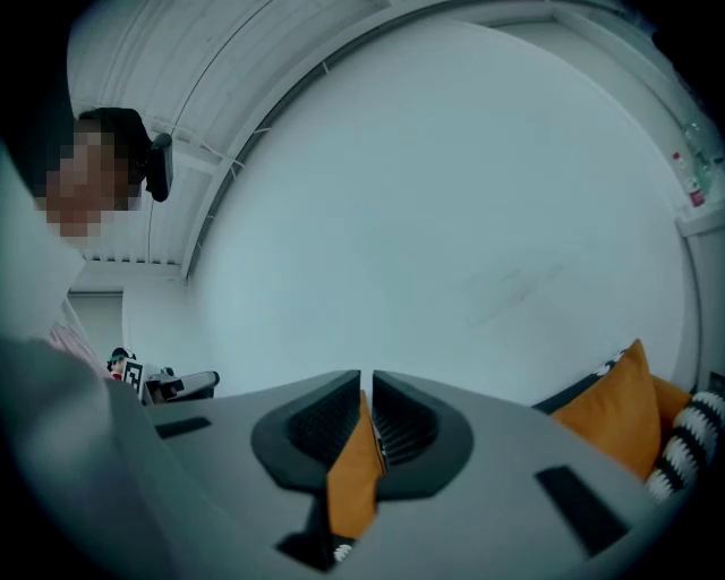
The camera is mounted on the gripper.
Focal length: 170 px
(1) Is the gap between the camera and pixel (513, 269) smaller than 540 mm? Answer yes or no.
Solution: yes
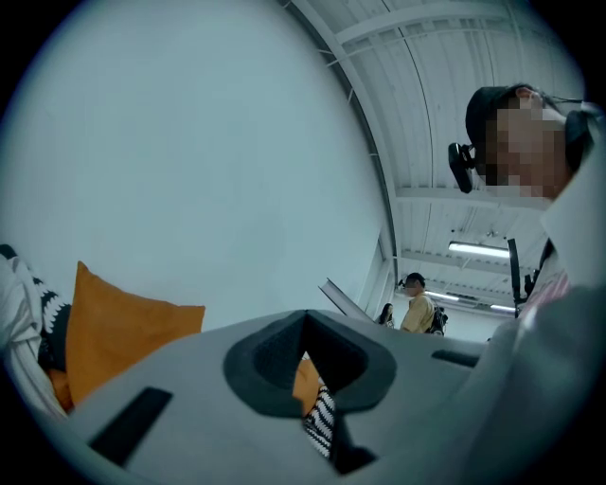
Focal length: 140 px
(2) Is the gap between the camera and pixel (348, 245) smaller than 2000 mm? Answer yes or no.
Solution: yes
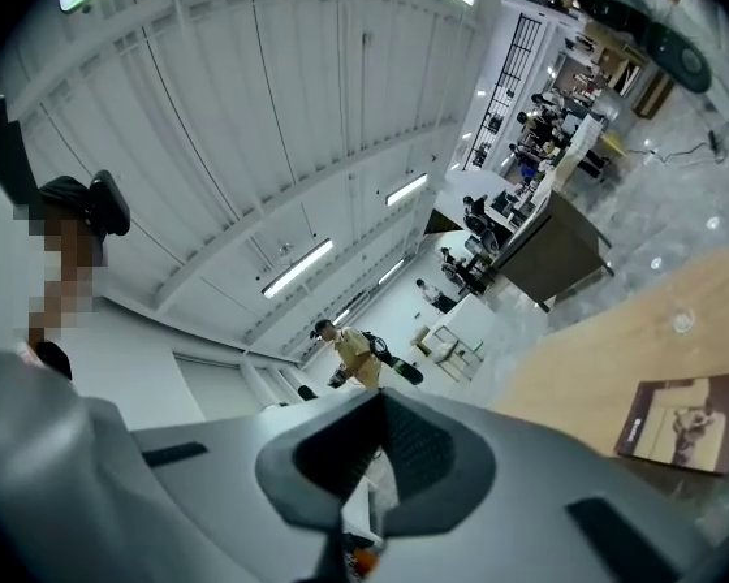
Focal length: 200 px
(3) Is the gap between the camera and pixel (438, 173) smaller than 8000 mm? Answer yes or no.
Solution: yes
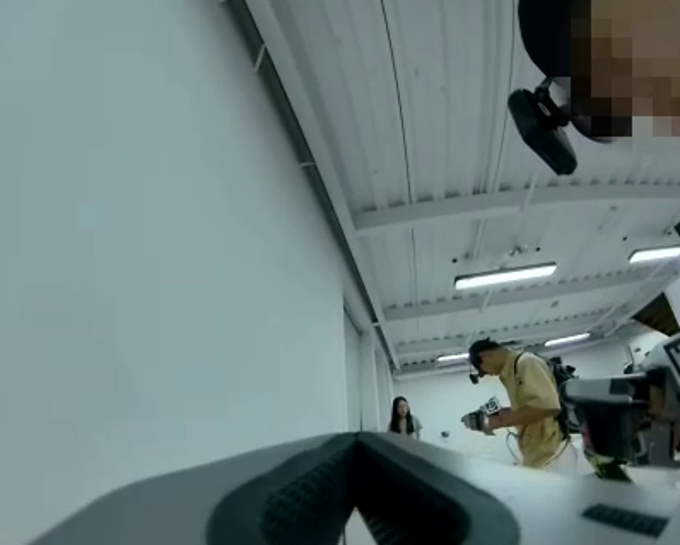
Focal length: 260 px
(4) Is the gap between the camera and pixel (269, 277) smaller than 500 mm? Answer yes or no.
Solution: no
